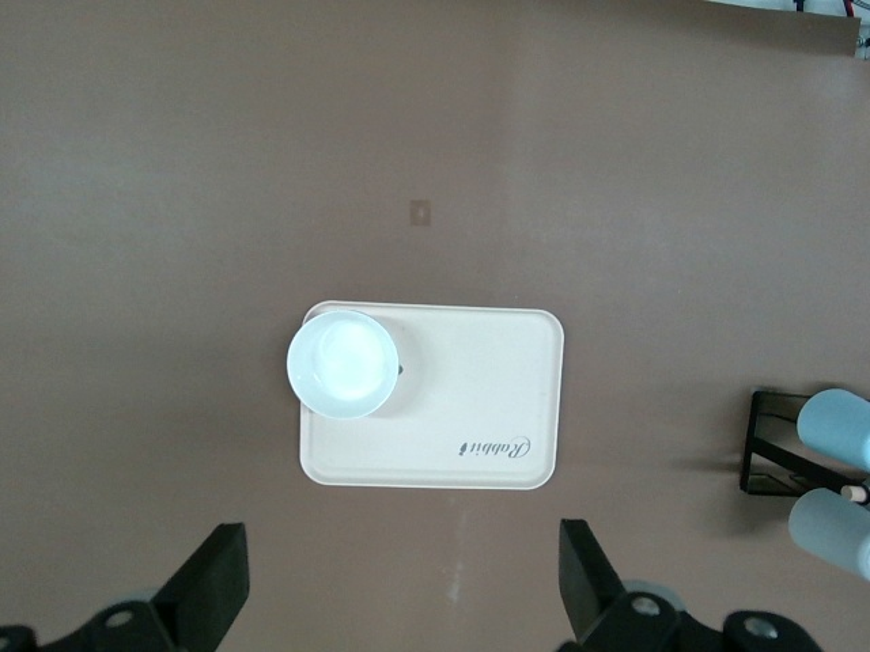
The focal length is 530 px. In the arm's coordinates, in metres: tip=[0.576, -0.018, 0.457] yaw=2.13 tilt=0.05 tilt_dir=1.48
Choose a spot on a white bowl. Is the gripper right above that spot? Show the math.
White bowl: at (343, 356)
Spot straight below the gripper: (416, 340)
Offset right in the image ≈ -0.083 m
Offset up in the image ≈ -0.013 m
Image right, in the arm's axes = (cos(yaw), sin(yaw)) = (cos(2.13), sin(2.13)) = (-0.531, 0.848)
Image up, in the arm's axes = (-sin(yaw), cos(yaw)) = (-0.848, -0.531)
Move = offset right × image right + offset up × image up = -0.083 × (-0.531, 0.848) + (-0.013) × (-0.848, -0.531) = (0.055, -0.063) m
Goal = tip + move = (0.576, -0.018) + (0.055, -0.063) = (0.631, -0.081) m
Distance to move = √(0.055² + (-0.063)²) = 0.084 m
Lined up (within 0.02 m)? 0.084 ≥ 0.02, so no
